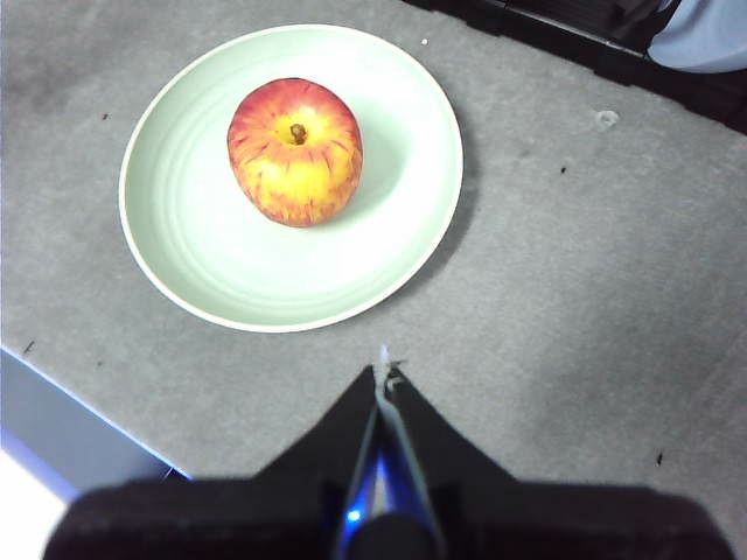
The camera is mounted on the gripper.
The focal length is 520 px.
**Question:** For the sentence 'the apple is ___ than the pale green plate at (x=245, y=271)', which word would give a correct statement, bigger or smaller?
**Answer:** smaller

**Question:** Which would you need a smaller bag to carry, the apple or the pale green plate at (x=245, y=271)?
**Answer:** the apple

